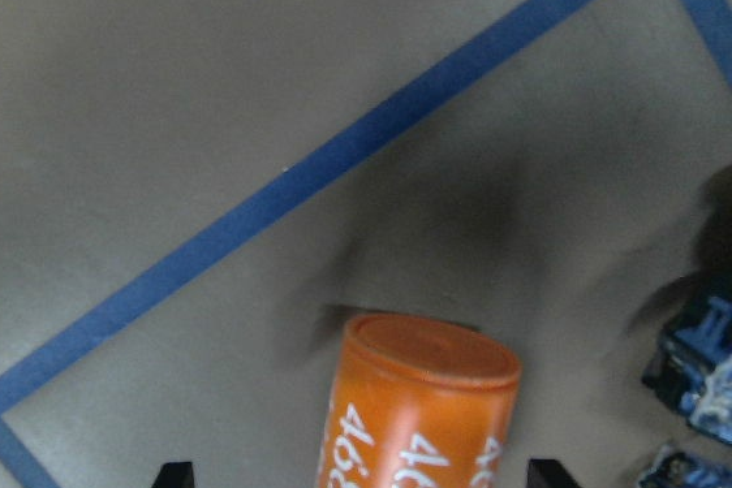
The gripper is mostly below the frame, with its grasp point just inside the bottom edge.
Determine how far the end effector tips are from the orange cylinder at [423, 387]. Use mm. Format: JSON

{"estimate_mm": 39}

